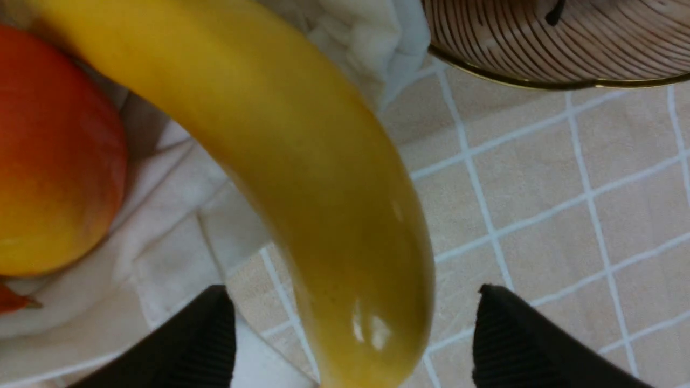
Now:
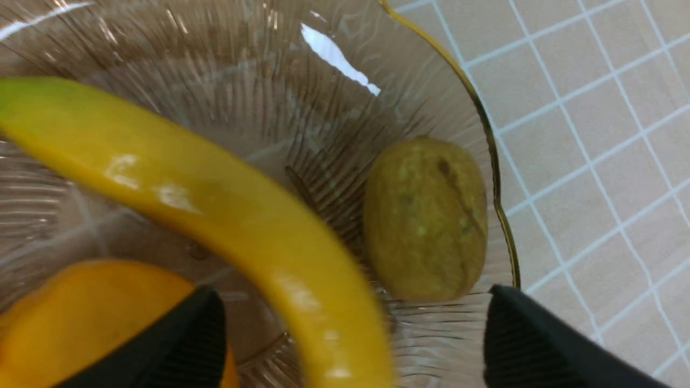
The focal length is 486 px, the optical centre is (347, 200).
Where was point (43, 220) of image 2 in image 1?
out of view
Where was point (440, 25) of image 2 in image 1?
out of view
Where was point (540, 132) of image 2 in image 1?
out of view
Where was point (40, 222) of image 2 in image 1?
out of view
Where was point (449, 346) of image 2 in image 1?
out of view
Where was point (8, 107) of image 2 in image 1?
out of view
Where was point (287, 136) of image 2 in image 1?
out of view
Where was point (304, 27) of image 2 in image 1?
out of view
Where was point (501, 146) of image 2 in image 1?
out of view
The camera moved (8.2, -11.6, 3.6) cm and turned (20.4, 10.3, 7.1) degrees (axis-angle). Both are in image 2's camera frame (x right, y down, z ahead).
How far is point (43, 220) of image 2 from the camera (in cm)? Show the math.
Same point in image 1: out of view, so can't triangulate
Estimated depth: about 18.4 cm
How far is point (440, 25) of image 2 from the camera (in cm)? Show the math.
Same point in image 1: out of view, so can't triangulate
Estimated depth: about 26.0 cm
